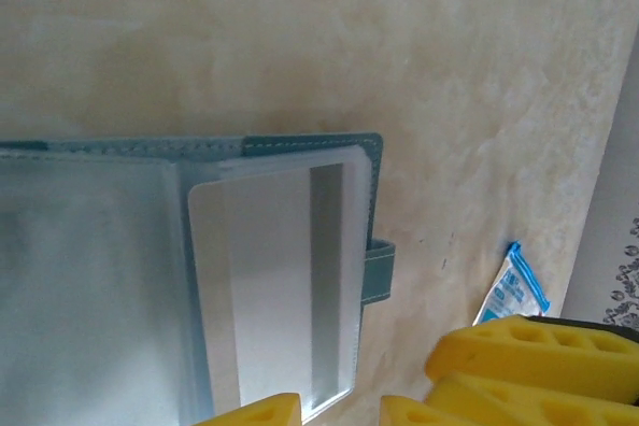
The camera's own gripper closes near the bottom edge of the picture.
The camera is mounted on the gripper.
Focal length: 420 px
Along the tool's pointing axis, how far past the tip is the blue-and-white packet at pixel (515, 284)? 8.4 inches
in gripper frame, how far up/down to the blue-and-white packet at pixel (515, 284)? down 3.3 inches
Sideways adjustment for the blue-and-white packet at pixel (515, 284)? right 5.3 inches
